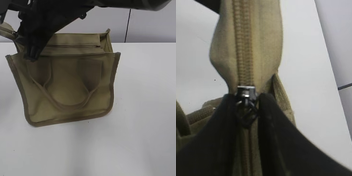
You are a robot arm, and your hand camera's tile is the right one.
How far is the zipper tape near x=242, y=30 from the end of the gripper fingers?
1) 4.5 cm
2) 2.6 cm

1)

